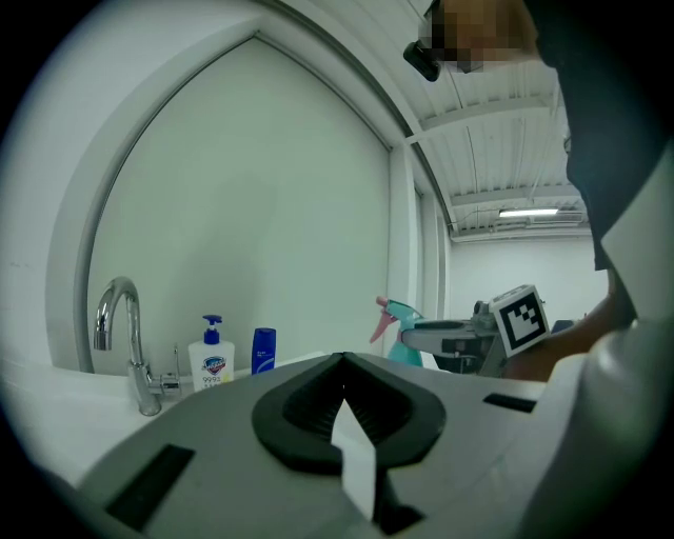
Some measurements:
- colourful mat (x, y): no colourful mat in view
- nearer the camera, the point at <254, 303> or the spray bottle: the spray bottle
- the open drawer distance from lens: open drawer not found
